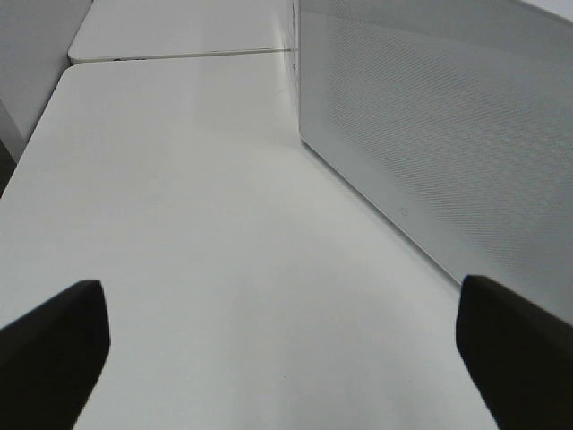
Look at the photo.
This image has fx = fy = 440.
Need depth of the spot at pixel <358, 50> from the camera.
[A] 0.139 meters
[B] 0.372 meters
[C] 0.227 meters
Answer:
B
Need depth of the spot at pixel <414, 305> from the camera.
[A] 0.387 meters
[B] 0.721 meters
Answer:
A
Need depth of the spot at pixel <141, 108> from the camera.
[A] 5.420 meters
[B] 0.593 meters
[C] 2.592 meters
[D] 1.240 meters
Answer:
B
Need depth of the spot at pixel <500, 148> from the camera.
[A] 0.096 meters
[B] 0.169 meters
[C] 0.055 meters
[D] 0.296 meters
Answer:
D
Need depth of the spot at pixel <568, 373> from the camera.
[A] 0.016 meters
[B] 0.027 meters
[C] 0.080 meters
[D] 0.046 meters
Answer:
C
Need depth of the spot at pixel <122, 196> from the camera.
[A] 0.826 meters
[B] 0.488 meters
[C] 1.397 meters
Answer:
B
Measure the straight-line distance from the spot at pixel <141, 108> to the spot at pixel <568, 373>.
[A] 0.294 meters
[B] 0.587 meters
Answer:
B
